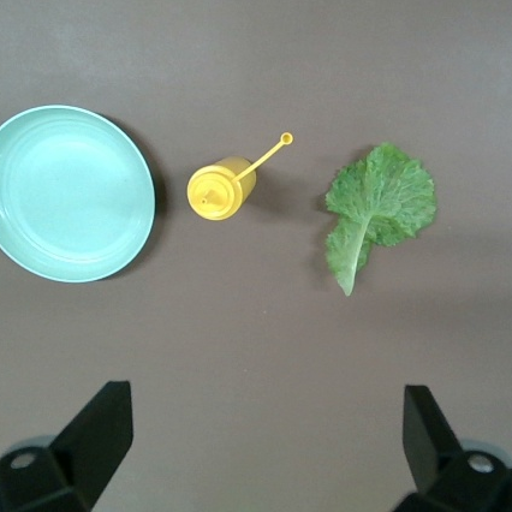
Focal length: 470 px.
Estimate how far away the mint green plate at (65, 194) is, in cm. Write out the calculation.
Real size: about 19.8 cm
Edges: (65, 106), (65, 281)
Size in pixels = 281 - 106 = 175 px
Depth = focal length * real size / size in pixels = 470 * 19.8 / 175 = 53.2 cm
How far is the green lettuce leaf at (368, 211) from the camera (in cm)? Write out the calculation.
Real size: about 14.1 cm
Edges: (327, 248), (421, 165)
Size in pixels = sqrt((421 - 327)^2 + (248 - 165)^2) = 125 px
Depth = focal length * real size / size in pixels = 470 * 14.1 / 125 = 53.0 cm
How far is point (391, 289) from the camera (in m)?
0.57
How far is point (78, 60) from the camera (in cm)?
50.9
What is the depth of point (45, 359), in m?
0.58
